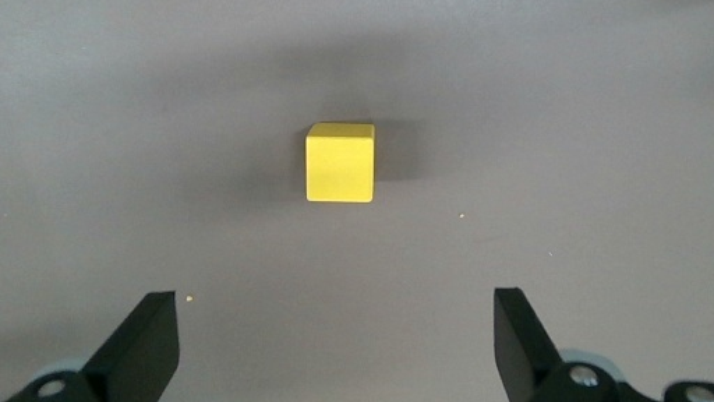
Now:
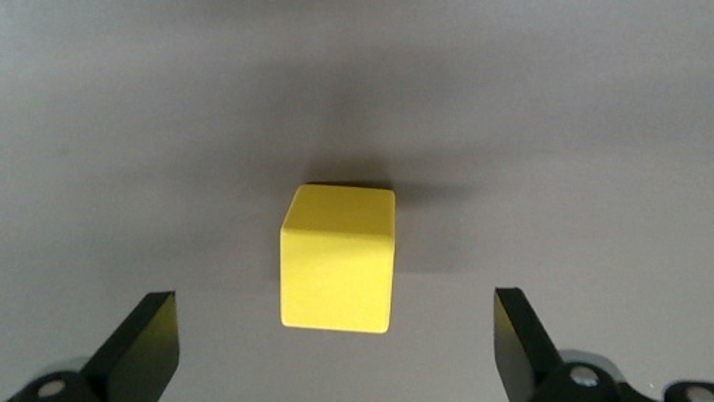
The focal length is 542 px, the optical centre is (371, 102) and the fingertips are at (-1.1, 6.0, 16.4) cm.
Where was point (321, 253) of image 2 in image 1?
[331, 150]
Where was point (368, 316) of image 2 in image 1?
[360, 190]
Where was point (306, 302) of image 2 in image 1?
[322, 183]
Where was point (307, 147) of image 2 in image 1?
[319, 98]
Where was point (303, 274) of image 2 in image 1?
[320, 165]
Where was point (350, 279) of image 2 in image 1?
[349, 166]
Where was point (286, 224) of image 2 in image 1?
[310, 134]
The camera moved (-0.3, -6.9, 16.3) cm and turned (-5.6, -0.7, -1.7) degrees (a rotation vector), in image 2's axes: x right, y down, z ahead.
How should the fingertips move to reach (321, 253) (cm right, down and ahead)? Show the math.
In image 1: (331, 150)
Lens distortion: small
Corrected for the turn = (331, 150) rotated by (5.6, 0.7, 1.7) degrees = (337, 96)
Shift in y = 96 - 253 = -157 px
Pixels from centre = 96 - 102 = -6 px
Depth = (focal length × move down - pixels from centre × move ahead) / shift = (542 × (-6.9) - (-6) × 16.3) / (-157) = (-3739.8 - (-97.8)) / (-157) = -3642 / (-157) = 23.2 cm
Right of the camera = (x - centre x) × depth / focal length = (321 - 371) × 23.2 / 542 = -2.1 cm
Down from the camera = (y - centre y) × depth / focal length = (253 - 102) × 23.2 / 542 = 6.5 cm
Offset = (right, down, depth) - fingertips = (-2.1, 6.5, 23.2) - (-1.1, 6.0, 16.4) = (-1.0, 0.5, 6.8) cm
If I closed now, would that point be between the fingertips? no
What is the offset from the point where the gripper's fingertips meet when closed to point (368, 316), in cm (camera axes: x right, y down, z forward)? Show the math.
In image 1: (360, 190)
Lens distortion: small
Corrected for the turn = (360, 190) rotated by (5.6, 0.7, 1.7) degrees = (365, 136)
Shift in y = 136 - 316 = -180 px
Pixels from centre = 136 - 102 = 34 px
Depth = (focal length × move down - pixels from centre × move ahead) / shift = (542 × (-6.9) - 34 × 16.3) / (-180) = (-3739.8 - 554.2) / (-180) = -4294 / (-180) = 23.9 cm
Right of the camera = (x - centre x) × depth / focal length = (368 - 371) × 23.9 / 542 = -0.1 cm
Down from the camera = (y - centre y) × depth / focal length = (316 - 102) × 23.9 / 542 = 9.4 cm
Offset = (right, down, depth) - fingertips = (-0.1, 9.4, 23.9) - (-1.1, 6.0, 16.4) = (1.0, 3.4, 7.5) cm
If I closed now, would that point be between the fingertips? no
